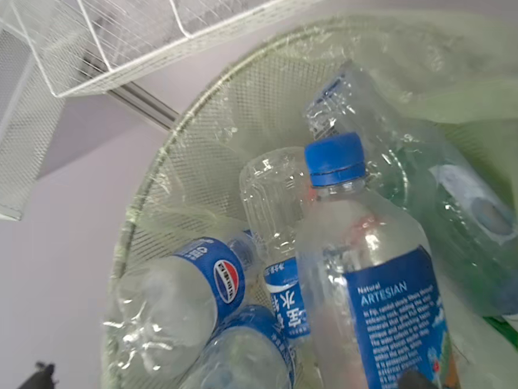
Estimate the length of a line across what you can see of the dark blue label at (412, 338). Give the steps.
Real size ≈ 4.3 cm
Edge pixels: (360, 351), (447, 330)
Apparent size = √((447 − 360)² + (351 − 330)²) = 89 px
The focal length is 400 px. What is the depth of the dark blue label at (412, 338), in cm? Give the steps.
Depth = focal length × real size ÷ apparent size = 400 × 4.3 ÷ 89 = 19.3 cm
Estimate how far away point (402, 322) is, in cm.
18.2
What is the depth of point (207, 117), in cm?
29.9
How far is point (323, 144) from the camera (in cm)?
21.2
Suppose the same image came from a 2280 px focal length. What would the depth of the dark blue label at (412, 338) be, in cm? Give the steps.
Depth = focal length × real size ÷ apparent size = 2280 × 4.3 ÷ 89 = 110.2 cm
